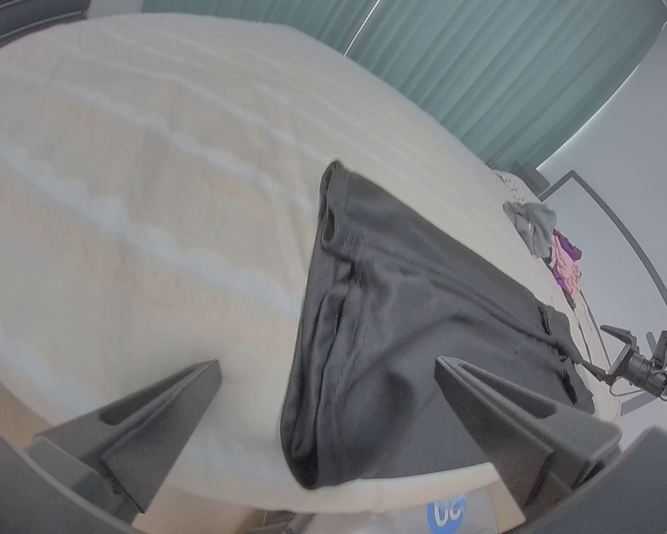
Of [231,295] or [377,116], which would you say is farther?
[377,116]

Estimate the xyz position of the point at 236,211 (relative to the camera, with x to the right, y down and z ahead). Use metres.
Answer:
(-0.057, -0.032, 0.129)

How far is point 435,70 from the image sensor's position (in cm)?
111.8

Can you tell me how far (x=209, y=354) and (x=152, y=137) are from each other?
0.142 meters

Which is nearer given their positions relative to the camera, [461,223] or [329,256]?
[329,256]

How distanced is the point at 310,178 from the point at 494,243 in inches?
14.96

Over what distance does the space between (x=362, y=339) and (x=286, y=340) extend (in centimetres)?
4.2

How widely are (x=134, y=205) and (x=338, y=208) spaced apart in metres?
0.129

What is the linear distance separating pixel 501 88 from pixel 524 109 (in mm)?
274

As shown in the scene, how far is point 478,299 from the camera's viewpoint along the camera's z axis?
222 mm

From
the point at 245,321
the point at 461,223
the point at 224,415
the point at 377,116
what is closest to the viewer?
the point at 224,415

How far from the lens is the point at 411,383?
4.92 inches

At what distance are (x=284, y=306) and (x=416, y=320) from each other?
9.1 cm

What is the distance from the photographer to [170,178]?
11.4 cm

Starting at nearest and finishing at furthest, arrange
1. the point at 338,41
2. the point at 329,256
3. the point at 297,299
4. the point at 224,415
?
the point at 224,415, the point at 297,299, the point at 329,256, the point at 338,41

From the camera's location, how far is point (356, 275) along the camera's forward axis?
155 mm

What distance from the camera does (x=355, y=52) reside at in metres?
1.083

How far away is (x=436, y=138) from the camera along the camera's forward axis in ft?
2.147

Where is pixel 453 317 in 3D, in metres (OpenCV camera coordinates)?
(0.099, 0.043, 0.183)

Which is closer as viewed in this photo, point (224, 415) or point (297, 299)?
point (224, 415)

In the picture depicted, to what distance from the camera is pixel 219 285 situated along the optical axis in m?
0.104

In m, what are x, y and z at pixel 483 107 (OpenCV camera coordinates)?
(1.043, -1.077, 1.251)

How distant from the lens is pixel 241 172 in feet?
0.479
